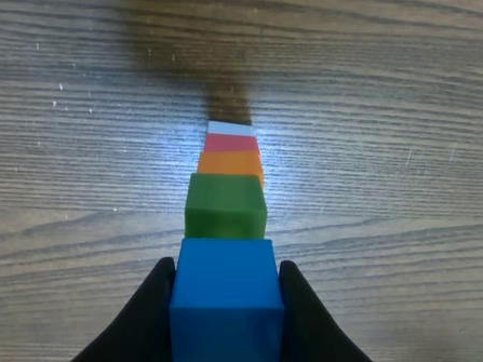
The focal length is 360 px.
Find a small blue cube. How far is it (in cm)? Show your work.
Location: (227, 306)
Edge pixels: (172, 299), (281, 299)
Size in pixels = 281 - 172 = 109 px
True size ≈ 2.4 cm
Depth = focal length * true size / size in pixels = 360 * 2.4 / 109 = 7.9 cm
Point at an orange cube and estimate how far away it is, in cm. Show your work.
Location: (219, 162)
Edge pixels: (200, 155), (261, 168)
Size in pixels = sqrt((261 - 200)^2 + (168 - 155)^2) = 62 px
True size ≈ 2.7 cm
Depth = focal length * true size / size in pixels = 360 * 2.7 / 62 = 15.7 cm
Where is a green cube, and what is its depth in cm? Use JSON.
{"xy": [225, 204], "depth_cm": 11.0}
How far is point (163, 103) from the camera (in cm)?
20.1
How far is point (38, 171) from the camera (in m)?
0.216
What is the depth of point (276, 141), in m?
0.210
